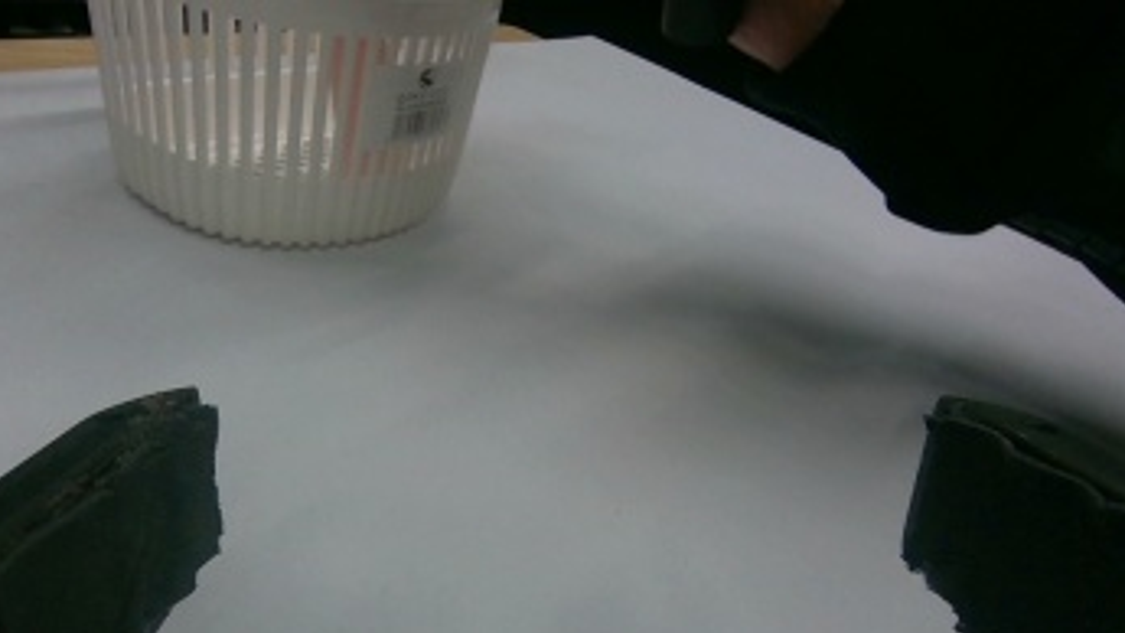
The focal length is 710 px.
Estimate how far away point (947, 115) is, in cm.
24.1
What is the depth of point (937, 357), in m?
0.339
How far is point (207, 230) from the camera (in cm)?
26.8
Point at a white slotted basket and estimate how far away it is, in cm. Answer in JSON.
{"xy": [291, 125], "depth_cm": 23.9}
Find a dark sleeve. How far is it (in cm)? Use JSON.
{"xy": [976, 148], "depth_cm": 24.3}
